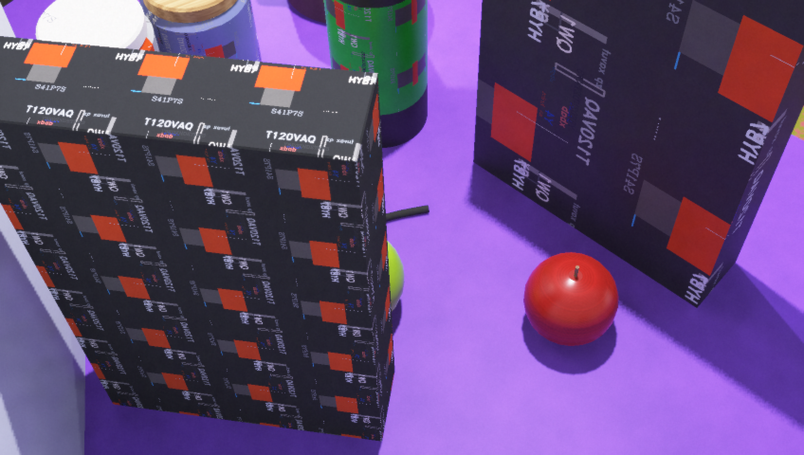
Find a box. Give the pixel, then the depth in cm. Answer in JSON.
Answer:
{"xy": [207, 228], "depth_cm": 50.8}

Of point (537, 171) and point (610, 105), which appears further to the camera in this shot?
point (537, 171)

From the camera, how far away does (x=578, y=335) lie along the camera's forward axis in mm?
689

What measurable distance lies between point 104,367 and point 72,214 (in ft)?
0.565

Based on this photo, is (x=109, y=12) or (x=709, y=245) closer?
(x=709, y=245)

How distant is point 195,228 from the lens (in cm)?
51.0

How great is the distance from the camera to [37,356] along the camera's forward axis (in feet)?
2.004

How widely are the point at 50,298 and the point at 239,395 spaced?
136mm

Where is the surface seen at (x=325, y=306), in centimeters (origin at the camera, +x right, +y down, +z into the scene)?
(-4.1, 4.3, 55.2)

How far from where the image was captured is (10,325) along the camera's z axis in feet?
1.868

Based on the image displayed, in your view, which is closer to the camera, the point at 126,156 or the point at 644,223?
the point at 126,156

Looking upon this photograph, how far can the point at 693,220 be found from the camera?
679 millimetres

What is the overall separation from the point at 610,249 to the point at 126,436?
14.60 inches

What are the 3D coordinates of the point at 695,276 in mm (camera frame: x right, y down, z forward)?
(205, 34, 716)

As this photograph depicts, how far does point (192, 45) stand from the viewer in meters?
0.807

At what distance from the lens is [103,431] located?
2.275ft

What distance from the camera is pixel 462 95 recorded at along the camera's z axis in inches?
34.11

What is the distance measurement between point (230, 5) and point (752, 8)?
0.416 metres
